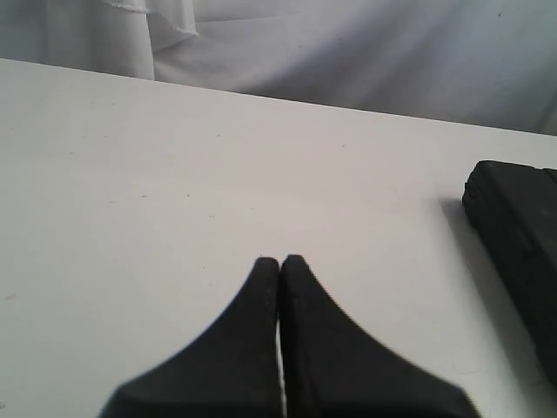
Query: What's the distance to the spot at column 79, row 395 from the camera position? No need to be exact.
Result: Roughly 0.26 m
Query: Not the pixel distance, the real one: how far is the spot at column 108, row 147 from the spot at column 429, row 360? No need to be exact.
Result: Roughly 0.39 m
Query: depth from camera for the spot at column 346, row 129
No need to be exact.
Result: Roughly 0.61 m
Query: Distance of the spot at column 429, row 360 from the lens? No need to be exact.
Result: Roughly 0.31 m
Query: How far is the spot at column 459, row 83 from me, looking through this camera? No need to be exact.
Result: Roughly 0.83 m
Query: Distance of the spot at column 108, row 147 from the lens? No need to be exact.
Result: Roughly 0.49 m
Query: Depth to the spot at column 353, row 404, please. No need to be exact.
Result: Roughly 0.05 m
